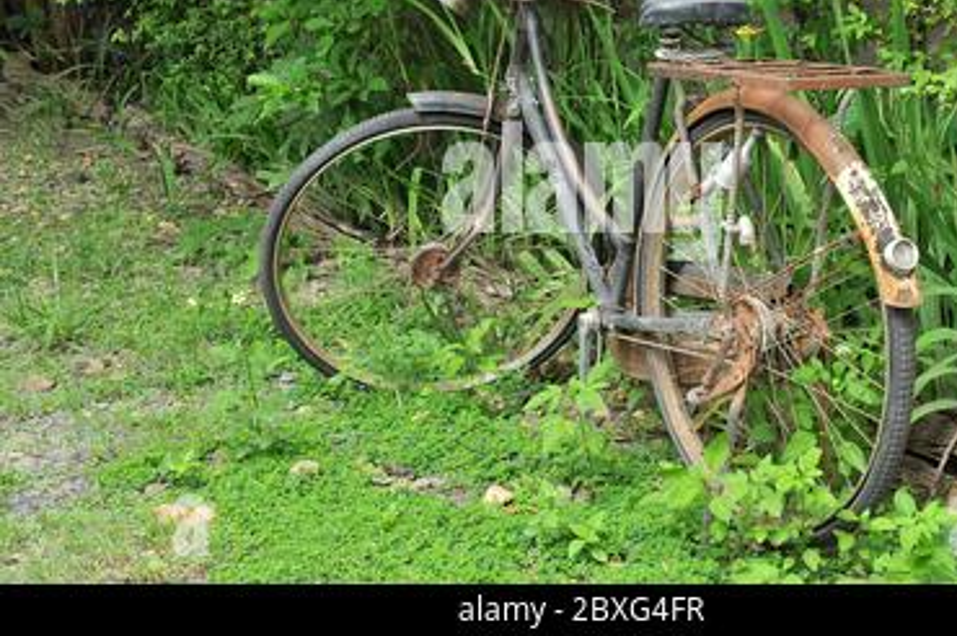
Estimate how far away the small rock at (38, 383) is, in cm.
381.8
